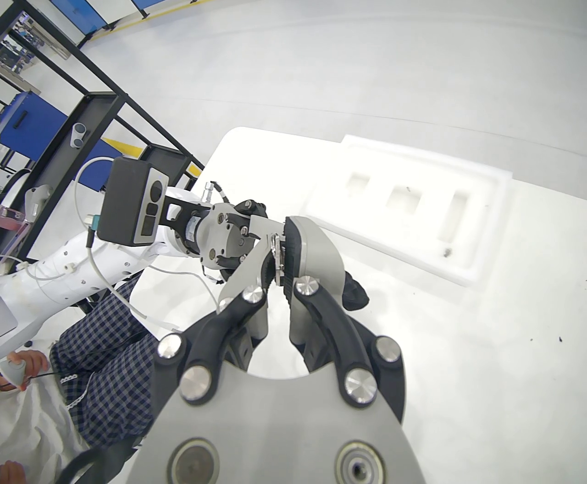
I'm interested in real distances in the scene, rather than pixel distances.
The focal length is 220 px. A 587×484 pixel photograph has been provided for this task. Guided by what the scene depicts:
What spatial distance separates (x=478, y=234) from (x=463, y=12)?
6.551ft

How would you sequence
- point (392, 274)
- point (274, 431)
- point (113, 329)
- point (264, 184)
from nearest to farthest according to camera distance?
point (274, 431), point (392, 274), point (264, 184), point (113, 329)

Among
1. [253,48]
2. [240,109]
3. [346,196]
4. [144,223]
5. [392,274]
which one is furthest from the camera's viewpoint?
[253,48]

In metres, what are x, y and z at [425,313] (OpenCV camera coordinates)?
(0.235, 0.137, 0.356)

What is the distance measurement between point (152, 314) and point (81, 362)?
0.335 meters

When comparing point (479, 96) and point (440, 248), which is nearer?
point (440, 248)

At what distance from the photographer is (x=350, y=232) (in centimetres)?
41.4

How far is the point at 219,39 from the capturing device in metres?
2.141

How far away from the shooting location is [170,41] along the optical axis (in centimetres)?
252.9

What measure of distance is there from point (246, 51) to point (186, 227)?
229.9 cm

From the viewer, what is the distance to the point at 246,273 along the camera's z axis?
10.0 cm

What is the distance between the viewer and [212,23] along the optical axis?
2.341 meters

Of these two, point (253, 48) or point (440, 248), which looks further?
point (253, 48)

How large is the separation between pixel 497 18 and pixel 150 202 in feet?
7.450

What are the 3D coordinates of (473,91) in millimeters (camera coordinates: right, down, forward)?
(1022, -766, 1094)

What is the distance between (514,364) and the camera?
0.293m

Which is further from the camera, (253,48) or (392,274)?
(253,48)

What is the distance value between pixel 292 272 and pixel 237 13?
128.30 inches

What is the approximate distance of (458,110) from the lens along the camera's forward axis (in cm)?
108.9

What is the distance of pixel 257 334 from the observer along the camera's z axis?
86mm

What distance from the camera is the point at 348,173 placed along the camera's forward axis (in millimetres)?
448

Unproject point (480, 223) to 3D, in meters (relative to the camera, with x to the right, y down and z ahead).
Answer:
(0.325, -0.014, 0.346)

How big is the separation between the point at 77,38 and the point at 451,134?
20.368 feet
